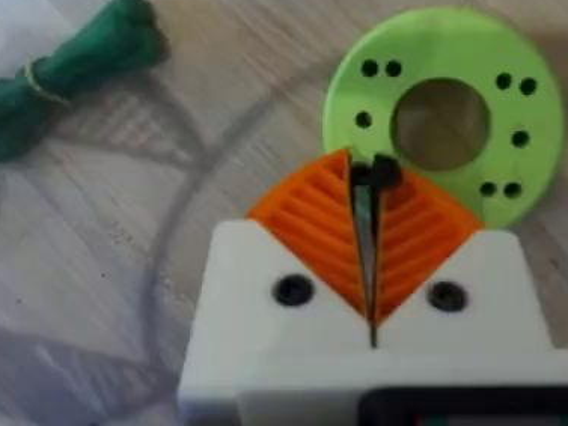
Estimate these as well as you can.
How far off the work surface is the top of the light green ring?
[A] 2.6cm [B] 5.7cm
B
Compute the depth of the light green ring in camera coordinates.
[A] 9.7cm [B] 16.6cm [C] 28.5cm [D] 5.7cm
B
